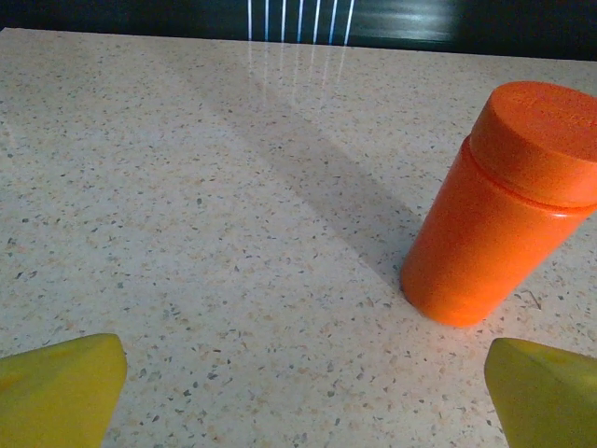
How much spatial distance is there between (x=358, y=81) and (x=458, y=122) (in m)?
0.102

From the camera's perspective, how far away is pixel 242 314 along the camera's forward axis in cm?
18.2

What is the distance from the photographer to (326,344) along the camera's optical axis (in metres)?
0.176

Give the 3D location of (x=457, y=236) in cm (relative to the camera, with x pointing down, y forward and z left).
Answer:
(0.5, 14.9, -6.6)

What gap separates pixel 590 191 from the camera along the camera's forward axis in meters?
0.114

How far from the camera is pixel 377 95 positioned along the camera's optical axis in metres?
0.338

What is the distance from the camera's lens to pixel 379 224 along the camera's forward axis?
231mm

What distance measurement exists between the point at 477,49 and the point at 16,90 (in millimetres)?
489

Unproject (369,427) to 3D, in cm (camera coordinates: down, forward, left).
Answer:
(8.7, 15.3, -3.0)

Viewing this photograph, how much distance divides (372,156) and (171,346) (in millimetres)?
192

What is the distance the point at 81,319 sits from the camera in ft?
0.568

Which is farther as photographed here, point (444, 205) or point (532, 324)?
point (532, 324)

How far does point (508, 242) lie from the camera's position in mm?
135

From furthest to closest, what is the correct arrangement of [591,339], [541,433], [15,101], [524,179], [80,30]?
[80,30] > [15,101] > [591,339] > [524,179] > [541,433]

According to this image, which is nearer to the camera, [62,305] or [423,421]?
[423,421]

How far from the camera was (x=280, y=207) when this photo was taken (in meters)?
0.233

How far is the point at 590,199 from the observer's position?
11.6 cm

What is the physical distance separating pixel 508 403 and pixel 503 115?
0.291 feet

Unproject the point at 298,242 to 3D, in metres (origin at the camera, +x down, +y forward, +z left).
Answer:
(0.011, 0.216, 0.000)

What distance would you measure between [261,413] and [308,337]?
0.132 ft

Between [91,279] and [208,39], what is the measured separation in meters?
0.304

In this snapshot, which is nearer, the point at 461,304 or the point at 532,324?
the point at 461,304

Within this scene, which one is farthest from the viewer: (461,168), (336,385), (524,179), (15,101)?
(15,101)
